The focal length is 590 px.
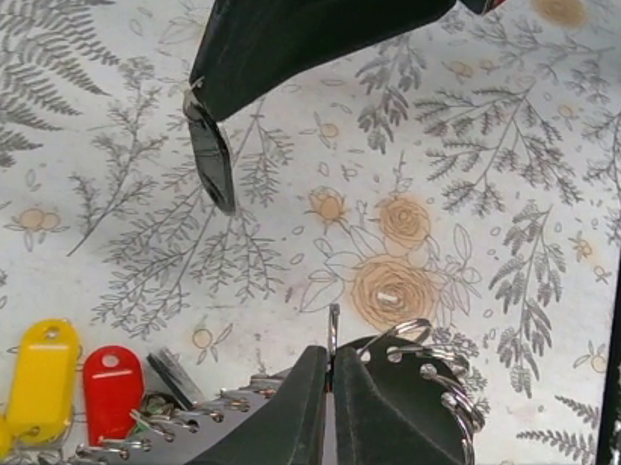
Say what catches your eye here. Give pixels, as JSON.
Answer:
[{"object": "keyring", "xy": [441, 357]}]

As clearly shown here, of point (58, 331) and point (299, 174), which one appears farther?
point (299, 174)

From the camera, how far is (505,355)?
0.26 metres

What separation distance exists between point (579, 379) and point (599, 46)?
238mm

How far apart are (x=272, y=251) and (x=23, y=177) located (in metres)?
0.12

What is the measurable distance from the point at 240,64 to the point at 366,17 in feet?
0.14

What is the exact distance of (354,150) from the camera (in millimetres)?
309

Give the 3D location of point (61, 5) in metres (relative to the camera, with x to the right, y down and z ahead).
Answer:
(-0.133, -0.121, 0.331)

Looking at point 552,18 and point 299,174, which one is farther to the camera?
point 552,18

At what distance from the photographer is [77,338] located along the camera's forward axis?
235 millimetres

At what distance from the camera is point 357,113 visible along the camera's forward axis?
0.32 m

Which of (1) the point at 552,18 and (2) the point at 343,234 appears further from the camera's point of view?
(1) the point at 552,18

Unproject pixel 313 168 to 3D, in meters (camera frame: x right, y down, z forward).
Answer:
(0.002, -0.032, 0.299)

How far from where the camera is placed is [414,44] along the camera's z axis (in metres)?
0.36

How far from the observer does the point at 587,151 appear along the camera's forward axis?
335 millimetres

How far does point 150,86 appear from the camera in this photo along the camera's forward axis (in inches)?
12.26

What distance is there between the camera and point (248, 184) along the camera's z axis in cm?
28.9

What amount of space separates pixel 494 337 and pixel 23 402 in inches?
7.77
